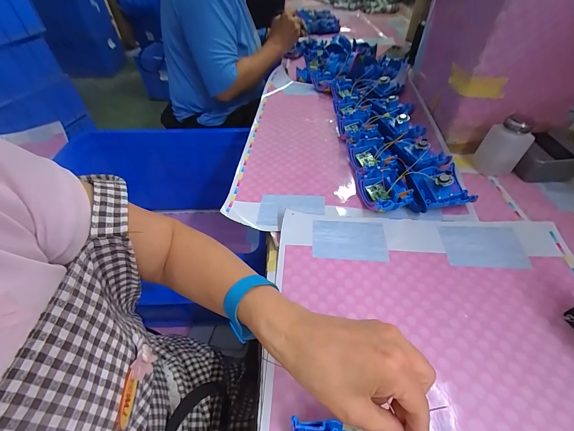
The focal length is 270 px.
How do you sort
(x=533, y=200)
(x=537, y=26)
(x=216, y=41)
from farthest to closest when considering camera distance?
(x=216, y=41)
(x=533, y=200)
(x=537, y=26)

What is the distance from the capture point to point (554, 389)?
278 millimetres

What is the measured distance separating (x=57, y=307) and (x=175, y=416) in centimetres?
23.3

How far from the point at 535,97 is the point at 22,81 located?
6.434ft

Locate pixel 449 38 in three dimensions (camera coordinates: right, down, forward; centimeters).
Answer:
(34.7, -37.8, 58.0)

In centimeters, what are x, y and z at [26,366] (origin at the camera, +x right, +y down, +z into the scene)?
(-14.5, 8.5, 15.2)

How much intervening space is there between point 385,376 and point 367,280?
19.2cm

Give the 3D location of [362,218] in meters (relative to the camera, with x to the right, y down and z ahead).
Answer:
(0.122, 0.004, 0.441)

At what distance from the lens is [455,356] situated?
0.302 m

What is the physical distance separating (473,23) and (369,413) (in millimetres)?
688

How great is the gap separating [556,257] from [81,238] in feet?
1.834

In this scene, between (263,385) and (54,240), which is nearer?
(54,240)

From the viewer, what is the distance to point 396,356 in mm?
183

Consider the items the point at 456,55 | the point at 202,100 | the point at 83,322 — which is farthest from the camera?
the point at 202,100

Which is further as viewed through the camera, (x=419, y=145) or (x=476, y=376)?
(x=419, y=145)

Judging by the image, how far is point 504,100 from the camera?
48.4 cm

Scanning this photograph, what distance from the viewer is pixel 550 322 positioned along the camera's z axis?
0.325 meters

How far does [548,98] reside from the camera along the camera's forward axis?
475mm

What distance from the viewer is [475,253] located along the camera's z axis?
0.393 metres

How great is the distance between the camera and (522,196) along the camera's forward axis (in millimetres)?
472

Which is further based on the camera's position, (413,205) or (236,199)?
(236,199)

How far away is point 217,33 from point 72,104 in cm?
126.0

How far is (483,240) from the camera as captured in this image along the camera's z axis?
15.97 inches
